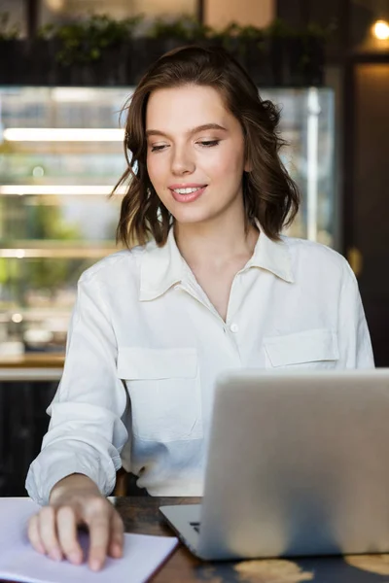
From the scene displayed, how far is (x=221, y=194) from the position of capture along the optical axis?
1614mm

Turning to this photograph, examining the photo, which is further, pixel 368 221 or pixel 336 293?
pixel 368 221

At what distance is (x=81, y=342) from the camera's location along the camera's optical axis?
5.05 ft

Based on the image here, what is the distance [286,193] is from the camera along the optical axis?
1827 mm

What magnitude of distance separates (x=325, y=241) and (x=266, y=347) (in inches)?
126

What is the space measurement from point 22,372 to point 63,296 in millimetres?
982

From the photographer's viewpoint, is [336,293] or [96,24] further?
[96,24]

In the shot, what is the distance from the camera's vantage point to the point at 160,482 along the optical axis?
1575 millimetres

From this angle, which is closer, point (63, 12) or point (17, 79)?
point (17, 79)

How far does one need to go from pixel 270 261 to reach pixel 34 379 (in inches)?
79.4

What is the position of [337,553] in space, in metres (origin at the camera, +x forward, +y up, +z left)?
(0.99, -0.30, -0.16)

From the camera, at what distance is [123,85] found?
13.9 feet

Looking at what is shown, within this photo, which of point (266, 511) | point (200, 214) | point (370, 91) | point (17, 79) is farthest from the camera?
point (370, 91)

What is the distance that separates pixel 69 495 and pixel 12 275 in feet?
11.3

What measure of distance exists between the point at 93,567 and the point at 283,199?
1.07 meters

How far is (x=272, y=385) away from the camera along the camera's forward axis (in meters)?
0.84

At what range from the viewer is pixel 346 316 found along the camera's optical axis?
171 centimetres

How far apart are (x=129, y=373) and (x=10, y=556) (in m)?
0.61

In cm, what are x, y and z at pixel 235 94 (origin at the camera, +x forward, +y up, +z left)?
(165, 38, -8)

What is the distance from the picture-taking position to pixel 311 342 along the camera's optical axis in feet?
5.48

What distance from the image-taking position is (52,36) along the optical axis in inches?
168

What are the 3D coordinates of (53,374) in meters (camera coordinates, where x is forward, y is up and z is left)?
(3.51, -0.34, 0.57)

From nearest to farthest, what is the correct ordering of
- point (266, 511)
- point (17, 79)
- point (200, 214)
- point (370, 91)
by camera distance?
point (266, 511) → point (200, 214) → point (17, 79) → point (370, 91)
